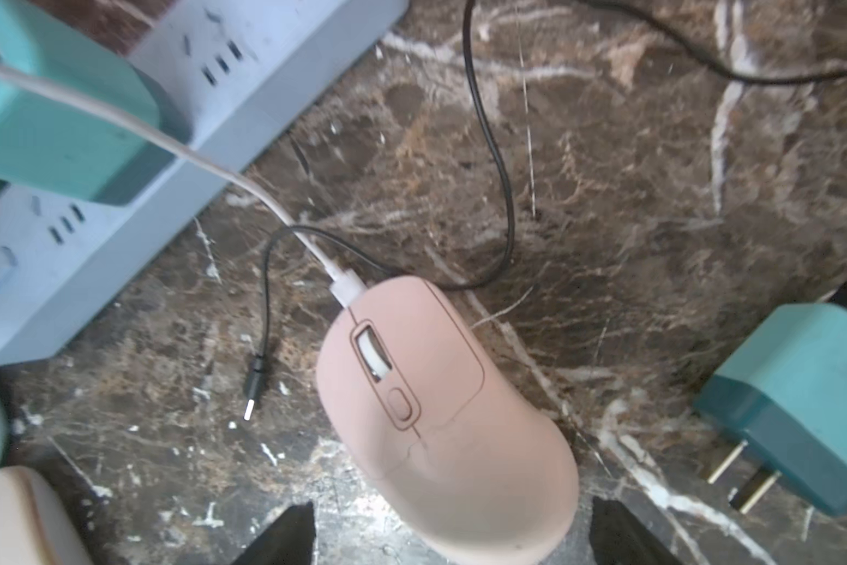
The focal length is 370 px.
Question: how wide the pink wireless mouse at (441,424) is? Give it in cm. Number only.
Answer: 5.2

Question: Looking at this picture, how long is the pink wireless mouse at (441,424)? Give it in cm. Number only.
Answer: 10.1

Question: Tell me the distance from the camera to the pink wireless mouse at (441,424). Give it in cm. Number only.
Answer: 11.1

